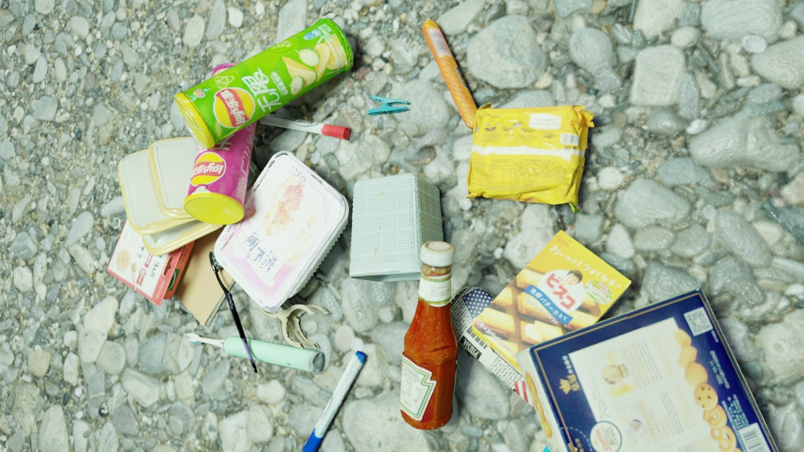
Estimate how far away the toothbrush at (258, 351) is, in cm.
76.4
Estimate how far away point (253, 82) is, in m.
0.666
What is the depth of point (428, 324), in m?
0.573
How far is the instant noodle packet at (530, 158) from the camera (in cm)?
62.0
